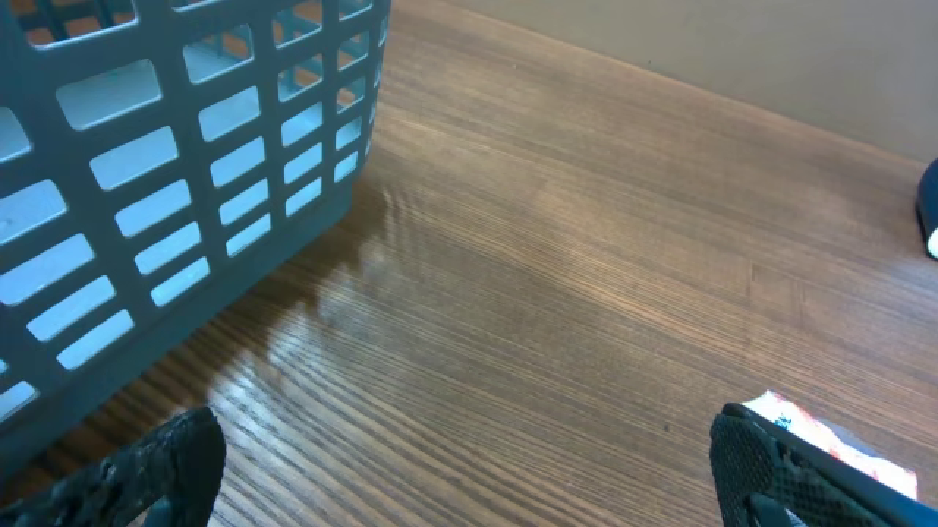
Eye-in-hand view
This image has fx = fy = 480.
Operator: what correction lines the end effector up with the basket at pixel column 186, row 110? horizontal and vertical
a: right: 9.1 centimeters; up: 5.0 centimeters b: left: 9.1 centimeters; up: 5.0 centimeters c: right: 9.1 centimeters; down: 5.0 centimeters d: left: 9.1 centimeters; down: 5.0 centimeters
Robot: b
Operator: I'd like the distance from the camera to the basket.
a: 31.3 centimeters b: 15.3 centimeters c: 63.9 centimeters
Robot: b
